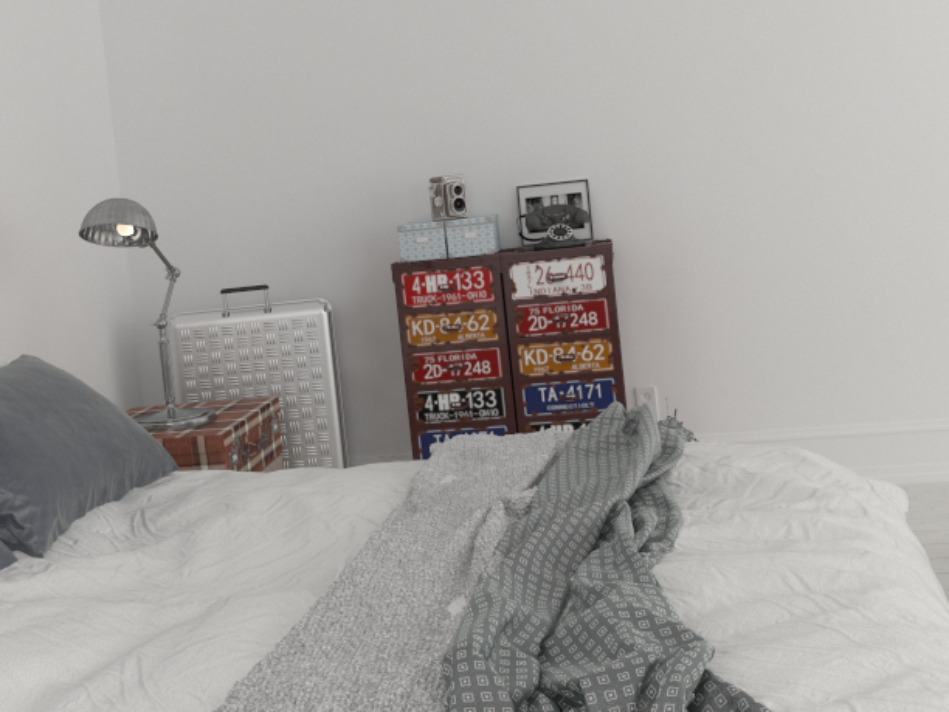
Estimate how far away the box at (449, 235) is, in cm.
487.8
